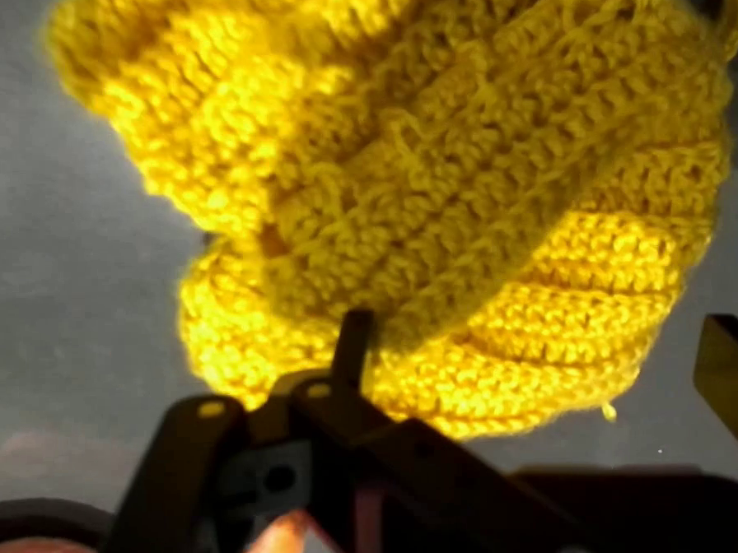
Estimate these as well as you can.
point [40, 525] further from lens than point [432, 404]
Yes or no?
Answer: Yes.
How far does the camera sit from point [567, 214]? Round it. Use a full sentence.
Answer: The z-distance from the camera to point [567, 214] is 17 centimeters.
Compute the depth of point [35, 491] in camera coordinates. Round it. Use a full sentence.
Answer: From the lens, point [35, 491] is about 26 centimeters away.
Depth estimate for point [615, 451], please. Round it. Use a full sentence.
Answer: From where the picture was taken, point [615, 451] is about 27 centimeters away.
Which is at less depth: point [526, 76] or point [154, 531]? Use a full sentence.
Answer: Of point [526, 76] and point [154, 531], the shallower in depth is point [154, 531].
How far do you reckon point [567, 214] is from point [40, 525]? Round it. Use a full sentence.
Answer: The distance of point [567, 214] from point [40, 525] is about 25 centimeters.
What's the distance between point [526, 76] and point [35, 491]? Round it. Use a full sentence.
Answer: As the crow flies, point [526, 76] to point [35, 491] is 25 centimeters.
